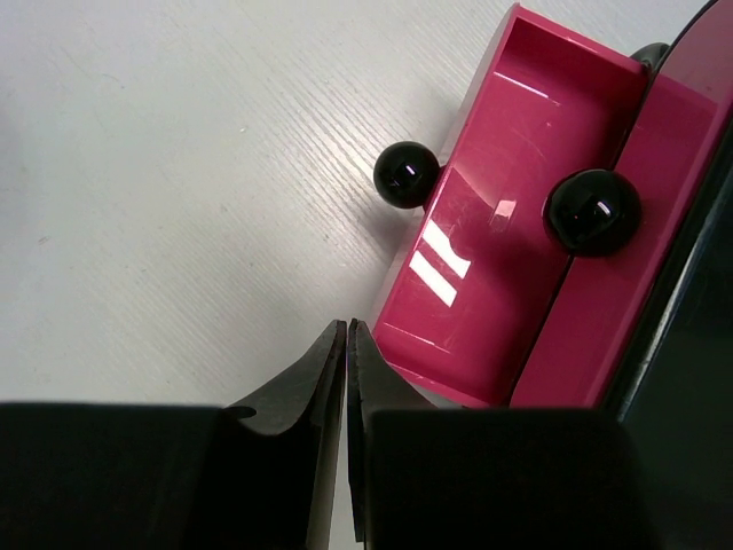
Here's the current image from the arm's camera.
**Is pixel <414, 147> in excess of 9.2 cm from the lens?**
Yes.

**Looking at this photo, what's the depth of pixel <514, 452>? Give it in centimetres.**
3.2 cm.

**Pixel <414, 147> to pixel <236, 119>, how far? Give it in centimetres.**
15.1 cm.

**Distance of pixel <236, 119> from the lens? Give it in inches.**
11.6 in.

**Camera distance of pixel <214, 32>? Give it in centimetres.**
29.3 cm.

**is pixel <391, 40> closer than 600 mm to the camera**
Yes.

